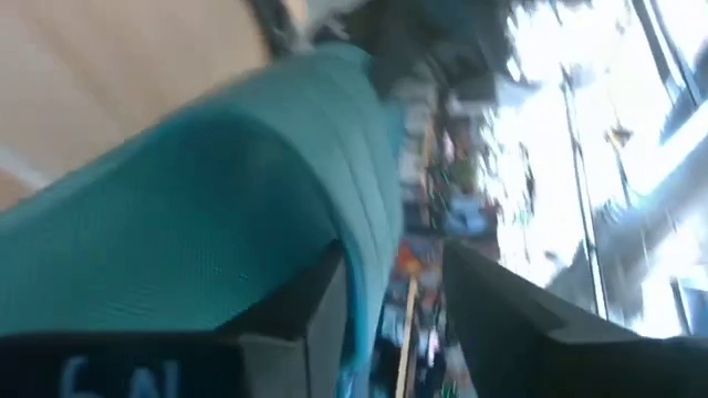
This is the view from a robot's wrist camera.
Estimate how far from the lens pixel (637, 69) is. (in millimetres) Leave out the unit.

3457

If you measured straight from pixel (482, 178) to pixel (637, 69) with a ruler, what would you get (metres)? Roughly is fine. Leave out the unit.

1.77

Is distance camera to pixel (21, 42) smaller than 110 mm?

No

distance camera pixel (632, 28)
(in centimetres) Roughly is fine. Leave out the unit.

351

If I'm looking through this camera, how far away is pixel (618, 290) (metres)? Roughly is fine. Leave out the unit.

3.33

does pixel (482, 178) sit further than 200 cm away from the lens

Yes

